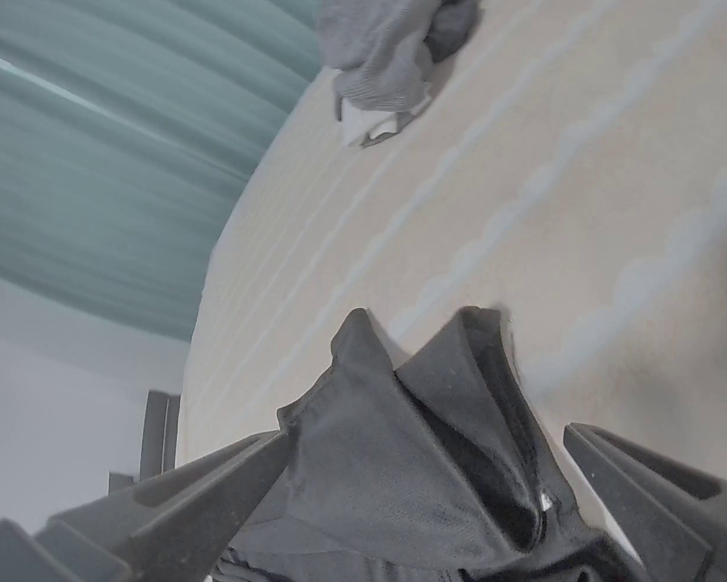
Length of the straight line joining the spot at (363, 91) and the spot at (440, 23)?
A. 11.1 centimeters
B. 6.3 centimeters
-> A.
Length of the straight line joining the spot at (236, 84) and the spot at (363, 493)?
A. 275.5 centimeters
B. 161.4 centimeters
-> B.
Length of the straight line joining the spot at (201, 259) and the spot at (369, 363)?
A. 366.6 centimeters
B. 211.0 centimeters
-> B.
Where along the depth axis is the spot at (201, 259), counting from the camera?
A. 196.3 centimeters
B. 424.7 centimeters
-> A.
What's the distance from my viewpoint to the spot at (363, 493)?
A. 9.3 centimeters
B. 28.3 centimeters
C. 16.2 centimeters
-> C.
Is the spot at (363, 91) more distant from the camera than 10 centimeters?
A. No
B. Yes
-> B.
